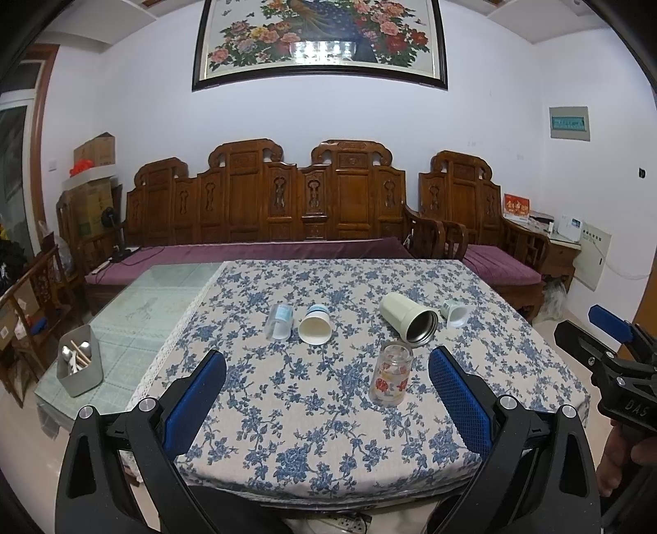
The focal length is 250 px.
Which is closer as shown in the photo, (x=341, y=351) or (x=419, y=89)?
(x=341, y=351)

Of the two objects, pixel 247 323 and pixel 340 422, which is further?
pixel 247 323

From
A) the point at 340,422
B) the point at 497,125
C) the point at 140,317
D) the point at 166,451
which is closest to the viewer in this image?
the point at 166,451

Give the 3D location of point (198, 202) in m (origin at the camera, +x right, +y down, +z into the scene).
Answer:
(-0.891, -0.523, 1.514)

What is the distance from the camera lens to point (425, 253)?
47.35 inches

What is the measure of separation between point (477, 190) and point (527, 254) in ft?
1.913

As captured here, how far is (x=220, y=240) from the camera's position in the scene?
5.150ft

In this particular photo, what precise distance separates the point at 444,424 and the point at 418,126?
1.709 metres

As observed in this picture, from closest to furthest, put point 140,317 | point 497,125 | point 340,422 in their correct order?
point 340,422
point 140,317
point 497,125

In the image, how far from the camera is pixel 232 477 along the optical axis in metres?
0.254

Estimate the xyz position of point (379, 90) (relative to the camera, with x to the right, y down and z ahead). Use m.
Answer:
(0.341, -1.243, 1.302)

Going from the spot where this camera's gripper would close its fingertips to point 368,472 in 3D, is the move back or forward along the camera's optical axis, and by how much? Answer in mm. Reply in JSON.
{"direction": "forward", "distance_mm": 144}

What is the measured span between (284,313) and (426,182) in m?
1.434

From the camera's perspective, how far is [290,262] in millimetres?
945

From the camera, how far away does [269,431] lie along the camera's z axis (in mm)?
337

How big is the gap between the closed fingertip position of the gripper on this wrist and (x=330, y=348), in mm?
409

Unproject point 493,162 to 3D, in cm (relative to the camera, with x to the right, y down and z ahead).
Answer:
(124.8, -87.6, 145.9)

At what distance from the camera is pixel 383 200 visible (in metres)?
1.544

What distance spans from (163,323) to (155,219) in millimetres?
1375

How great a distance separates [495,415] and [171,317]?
2.424 feet

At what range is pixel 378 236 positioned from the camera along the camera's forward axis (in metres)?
1.588

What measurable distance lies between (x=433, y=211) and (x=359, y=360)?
1.405 meters

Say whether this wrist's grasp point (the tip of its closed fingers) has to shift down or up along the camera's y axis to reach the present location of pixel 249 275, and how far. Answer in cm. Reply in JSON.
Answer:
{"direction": "up", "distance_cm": 4.6}

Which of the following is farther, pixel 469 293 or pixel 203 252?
pixel 203 252

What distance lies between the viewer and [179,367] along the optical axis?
1.443 ft

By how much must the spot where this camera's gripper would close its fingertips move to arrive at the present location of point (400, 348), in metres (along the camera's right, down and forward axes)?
(0.114, 0.074, 0.242)

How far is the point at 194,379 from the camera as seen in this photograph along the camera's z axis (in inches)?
3.28
